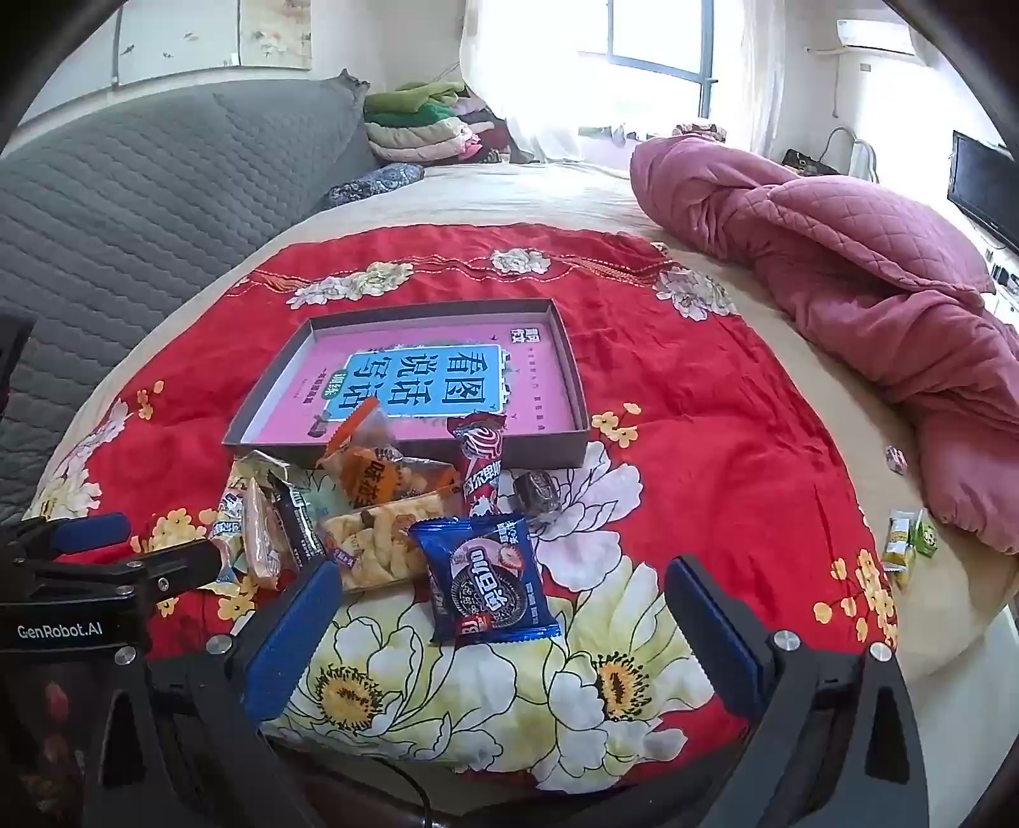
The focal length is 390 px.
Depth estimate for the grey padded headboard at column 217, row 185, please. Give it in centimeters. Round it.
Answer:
63 centimeters
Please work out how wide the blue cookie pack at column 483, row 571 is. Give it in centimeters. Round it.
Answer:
6 centimeters
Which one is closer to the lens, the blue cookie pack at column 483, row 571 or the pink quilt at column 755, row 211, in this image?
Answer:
the blue cookie pack
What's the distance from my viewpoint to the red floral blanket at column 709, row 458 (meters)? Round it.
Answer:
0.28 meters
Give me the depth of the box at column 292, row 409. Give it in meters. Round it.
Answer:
0.34 meters
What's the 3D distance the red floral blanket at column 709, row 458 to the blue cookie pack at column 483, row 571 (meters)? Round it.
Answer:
0.20 meters
